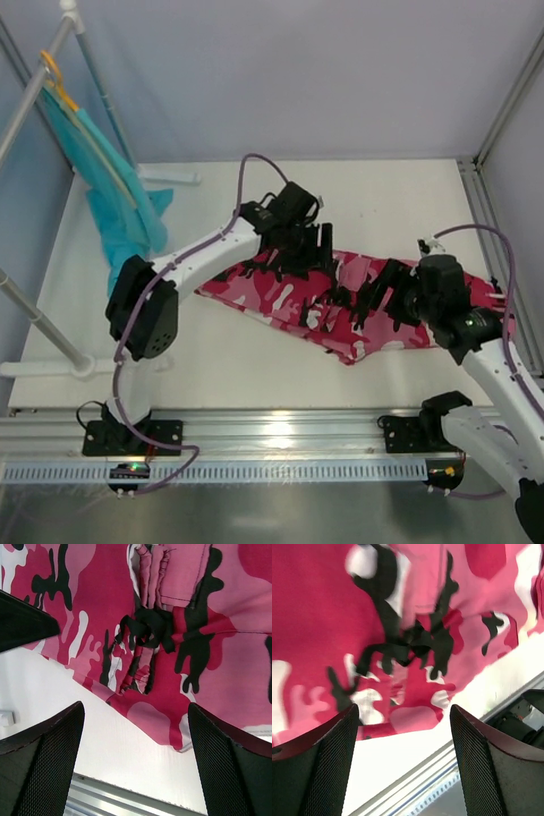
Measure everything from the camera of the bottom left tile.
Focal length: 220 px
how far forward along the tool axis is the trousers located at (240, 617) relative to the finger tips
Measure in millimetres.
Roughly 93 mm ahead of the tips.
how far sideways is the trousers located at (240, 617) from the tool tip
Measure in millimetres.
It's 96 mm to the right.
